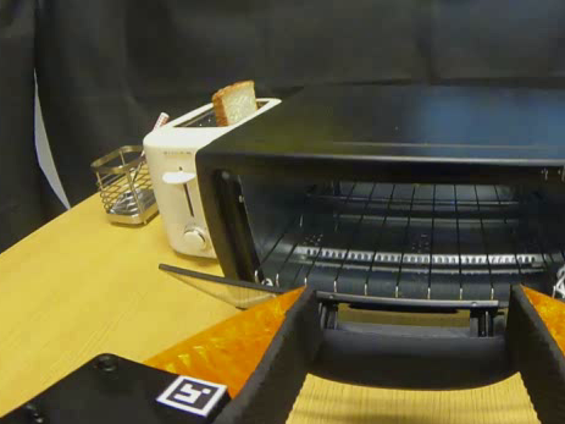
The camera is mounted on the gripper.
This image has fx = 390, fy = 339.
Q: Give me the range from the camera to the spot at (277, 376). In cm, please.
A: 10.5 cm
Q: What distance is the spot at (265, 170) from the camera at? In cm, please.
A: 22.1 cm
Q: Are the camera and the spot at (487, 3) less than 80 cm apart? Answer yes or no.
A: yes
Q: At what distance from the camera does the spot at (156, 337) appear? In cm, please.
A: 31.1 cm
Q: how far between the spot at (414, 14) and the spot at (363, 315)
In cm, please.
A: 56.7 cm
